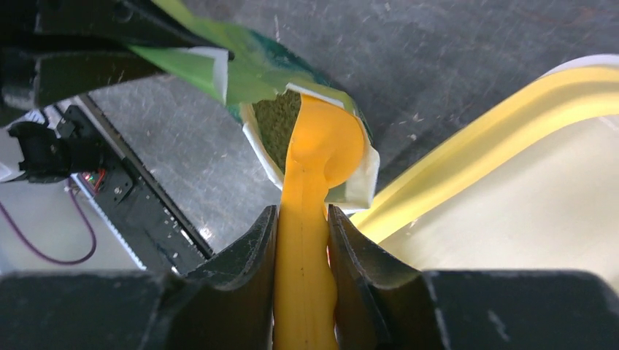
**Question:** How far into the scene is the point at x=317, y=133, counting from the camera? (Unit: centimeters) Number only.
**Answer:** 18.3

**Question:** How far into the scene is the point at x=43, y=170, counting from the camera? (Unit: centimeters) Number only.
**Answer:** 45.1

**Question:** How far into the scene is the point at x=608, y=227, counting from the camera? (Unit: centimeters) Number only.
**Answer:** 34.8

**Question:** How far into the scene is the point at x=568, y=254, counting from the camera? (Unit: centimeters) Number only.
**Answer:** 36.2

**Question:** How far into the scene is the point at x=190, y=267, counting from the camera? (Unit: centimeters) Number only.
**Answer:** 53.8

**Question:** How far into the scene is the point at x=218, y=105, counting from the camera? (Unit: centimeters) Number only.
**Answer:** 48.9

